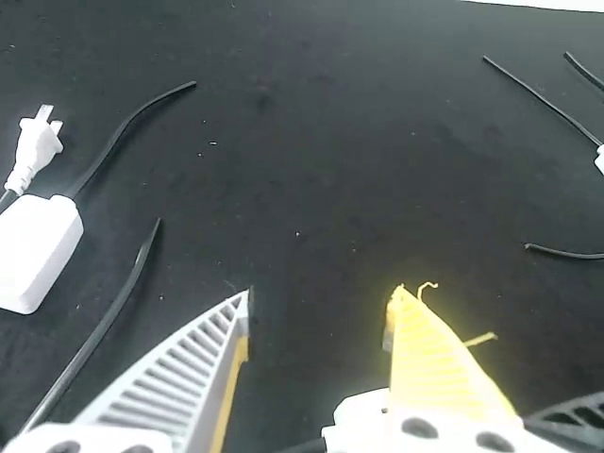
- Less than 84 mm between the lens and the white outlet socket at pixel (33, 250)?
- No.
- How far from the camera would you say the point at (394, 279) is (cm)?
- About 23.0 cm.
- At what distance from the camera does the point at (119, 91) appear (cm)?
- About 27.6 cm.
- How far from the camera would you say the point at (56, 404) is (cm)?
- About 16.7 cm.
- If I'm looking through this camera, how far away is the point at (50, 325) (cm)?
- About 18.5 cm.
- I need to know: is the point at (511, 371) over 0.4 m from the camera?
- No.
